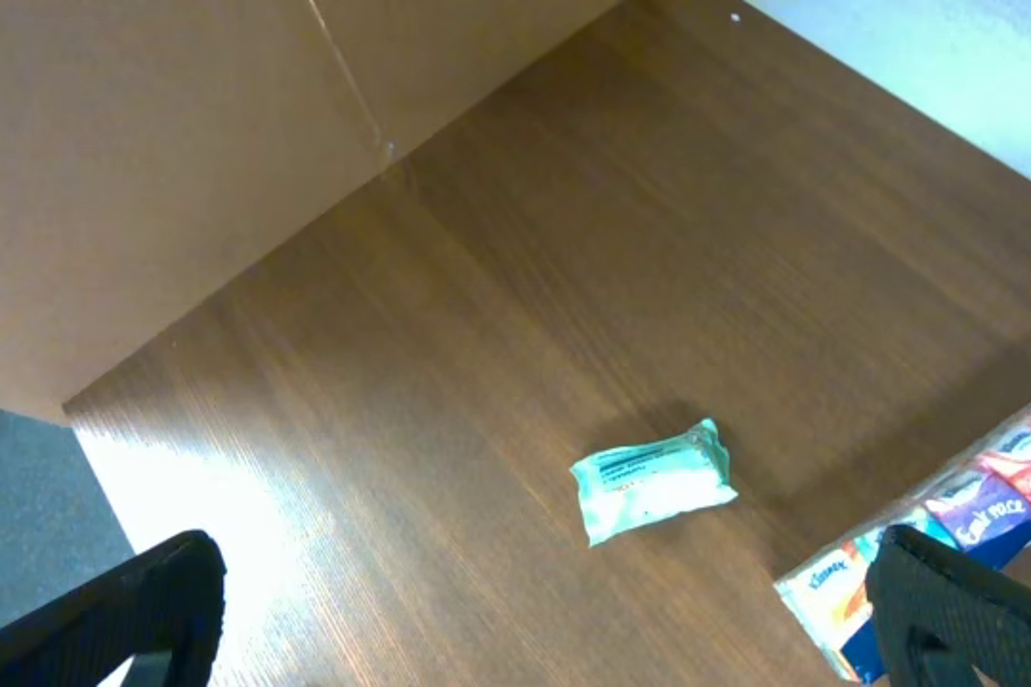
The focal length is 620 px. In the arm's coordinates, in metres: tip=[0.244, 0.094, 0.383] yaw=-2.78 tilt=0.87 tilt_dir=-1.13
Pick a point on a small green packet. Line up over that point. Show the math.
Small green packet: at (648, 483)
Where the gripper would land: (614, 606)
Gap right in the picture ≈ 0.027 m
Gap up in the picture ≈ 0.083 m
Picture right, in the arm's axes = (cos(yaw), sin(yaw)) = (cos(-2.78), sin(-2.78)) = (-0.935, -0.354)
Picture up, in the arm's axes = (-sin(yaw), cos(yaw)) = (0.354, -0.935)
Move = gap right × picture right + gap up × picture up = 0.027 × (-0.935, -0.354) + 0.083 × (0.354, -0.935) = (0.004, -0.087) m
Target = tip + move = (0.244, 0.094) + (0.004, -0.087) = (0.248, 0.007) m
Length of the move = √(0.004² + (-0.087)²) = 0.087 m
Lined up already (within 0.02 m)? 0.087 ≥ 0.02, so no
